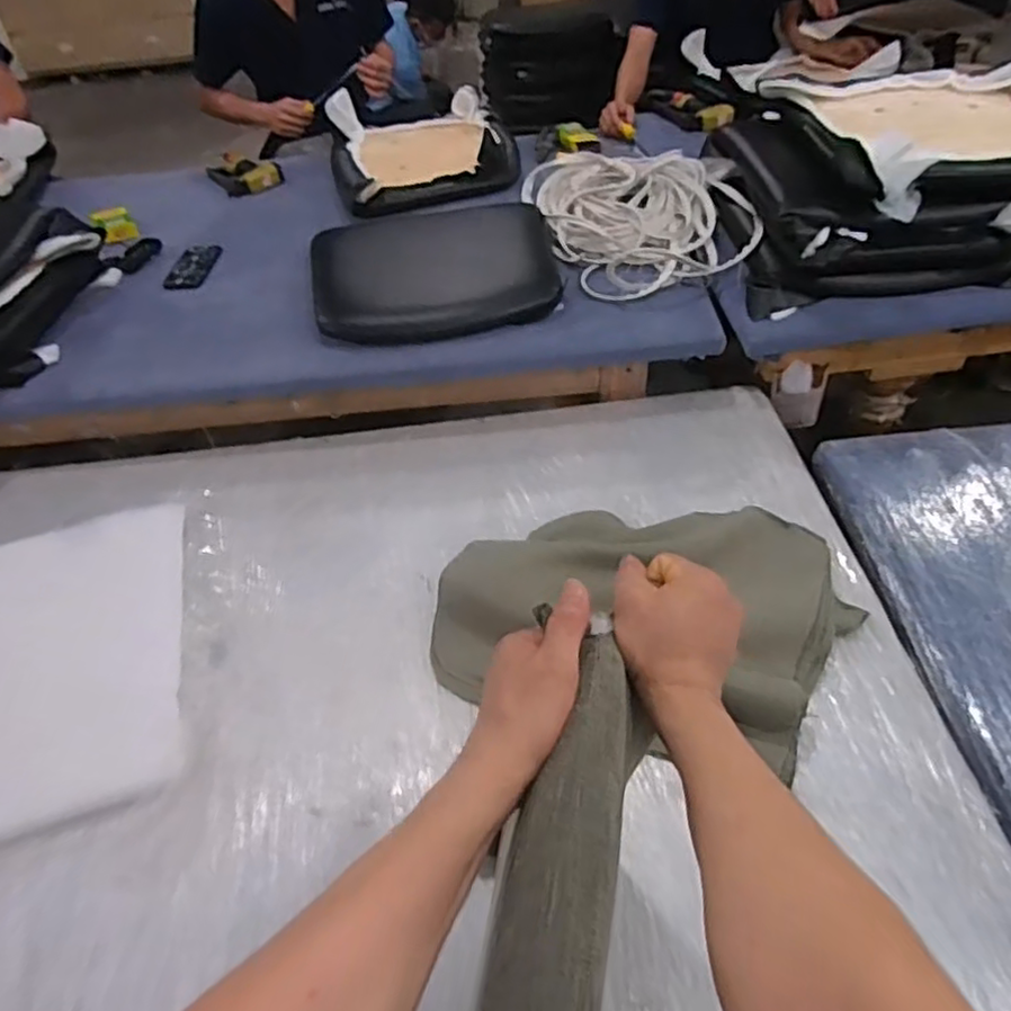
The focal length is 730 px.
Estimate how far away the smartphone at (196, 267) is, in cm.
153.5
